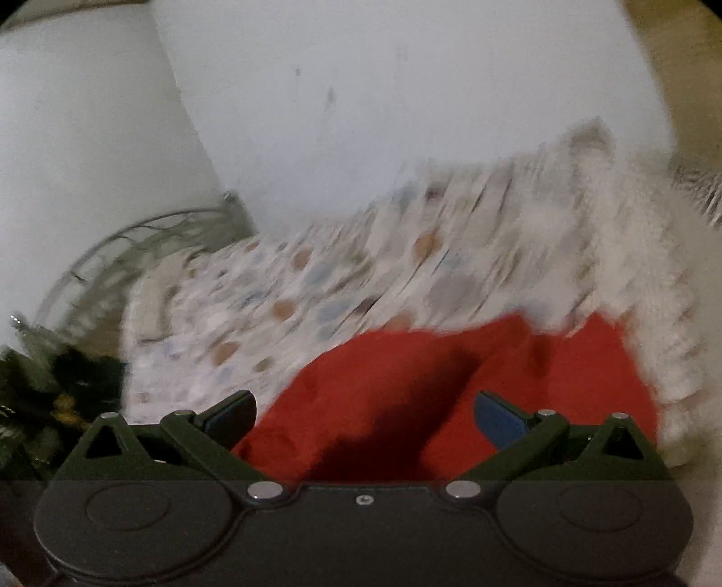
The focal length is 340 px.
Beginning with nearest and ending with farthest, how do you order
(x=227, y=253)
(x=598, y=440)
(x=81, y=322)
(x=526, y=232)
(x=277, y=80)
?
(x=598, y=440) → (x=526, y=232) → (x=227, y=253) → (x=81, y=322) → (x=277, y=80)

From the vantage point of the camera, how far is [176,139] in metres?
1.666

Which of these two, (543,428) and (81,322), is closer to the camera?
(543,428)

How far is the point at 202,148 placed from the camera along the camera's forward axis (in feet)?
5.984

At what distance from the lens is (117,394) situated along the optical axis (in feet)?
2.906

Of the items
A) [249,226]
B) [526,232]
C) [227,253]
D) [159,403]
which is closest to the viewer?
[526,232]

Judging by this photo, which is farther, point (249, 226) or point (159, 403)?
point (249, 226)

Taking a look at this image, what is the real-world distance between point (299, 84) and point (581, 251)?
1.574 meters

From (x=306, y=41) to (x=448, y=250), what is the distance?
1465mm

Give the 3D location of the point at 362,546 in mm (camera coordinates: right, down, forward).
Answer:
(-1, 37, 44)

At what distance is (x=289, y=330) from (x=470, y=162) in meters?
1.114

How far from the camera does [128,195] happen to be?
1.414 metres

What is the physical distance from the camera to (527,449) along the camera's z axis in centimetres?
7.1

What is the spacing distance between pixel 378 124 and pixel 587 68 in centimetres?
95.1

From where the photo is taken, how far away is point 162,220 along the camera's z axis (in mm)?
1568

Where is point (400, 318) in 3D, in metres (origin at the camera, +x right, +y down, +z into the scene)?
(0.043, 0.010, 0.424)

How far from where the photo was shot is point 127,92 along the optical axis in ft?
4.446

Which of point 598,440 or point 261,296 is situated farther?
point 261,296

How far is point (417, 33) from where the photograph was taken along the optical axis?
3.376 ft

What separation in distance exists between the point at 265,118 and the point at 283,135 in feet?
0.512

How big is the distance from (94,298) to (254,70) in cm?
142.6

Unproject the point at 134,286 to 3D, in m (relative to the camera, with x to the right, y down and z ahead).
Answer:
(-1.172, -0.121, 1.413)

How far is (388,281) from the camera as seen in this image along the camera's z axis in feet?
1.733
